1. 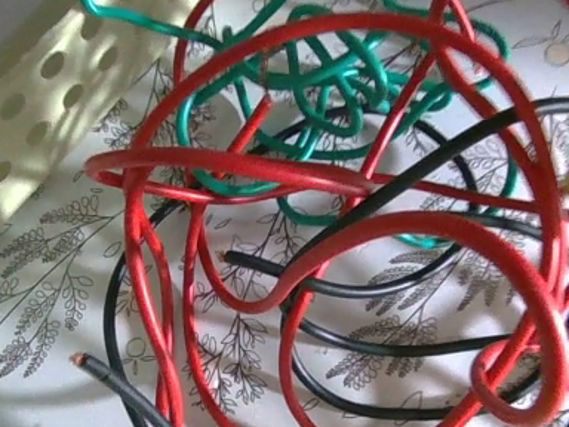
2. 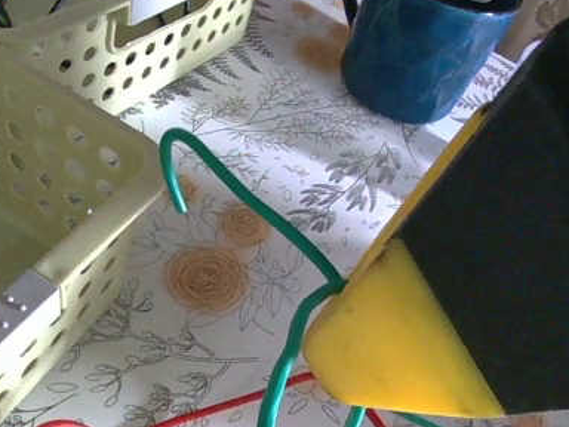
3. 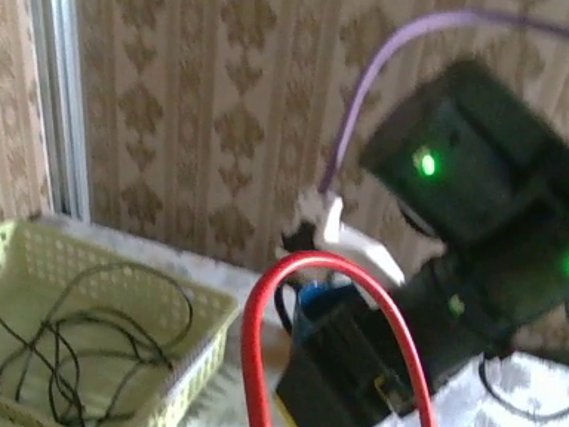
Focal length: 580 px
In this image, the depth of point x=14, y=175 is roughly 75cm.
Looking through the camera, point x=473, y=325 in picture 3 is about 28cm away.
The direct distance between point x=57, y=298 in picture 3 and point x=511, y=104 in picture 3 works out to 54cm.
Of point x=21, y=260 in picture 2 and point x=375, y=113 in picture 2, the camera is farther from point x=375, y=113 in picture 2.
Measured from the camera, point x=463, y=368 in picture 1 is 16cm away.
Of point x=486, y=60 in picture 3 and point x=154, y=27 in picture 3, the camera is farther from point x=154, y=27 in picture 3.
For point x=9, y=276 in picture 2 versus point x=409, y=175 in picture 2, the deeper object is point x=409, y=175 in picture 2.
